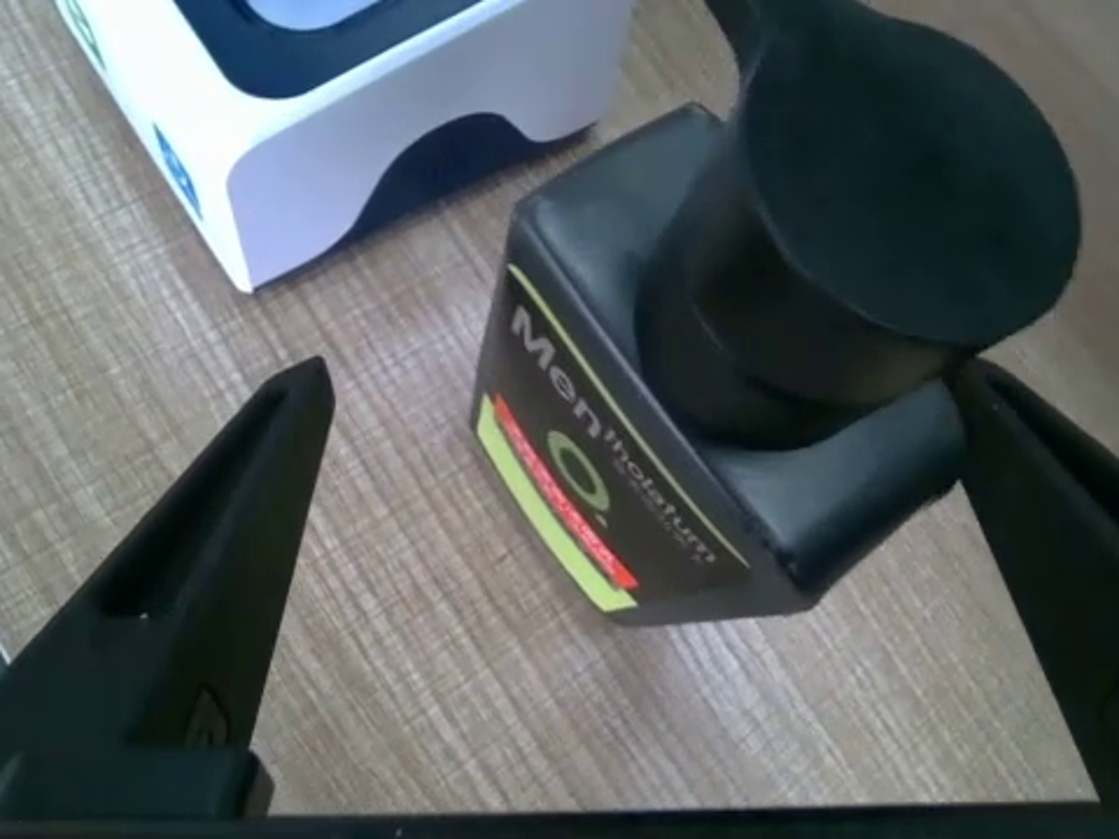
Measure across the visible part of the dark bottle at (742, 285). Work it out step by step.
Physical size ≈ 6.4 cm
Edges: (600, 152), (953, 481)
Size in pixels = √((953 - 600)² + (481 - 152)²) = 483 px
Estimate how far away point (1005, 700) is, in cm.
18.9
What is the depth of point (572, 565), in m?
0.168
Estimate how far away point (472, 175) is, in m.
0.200
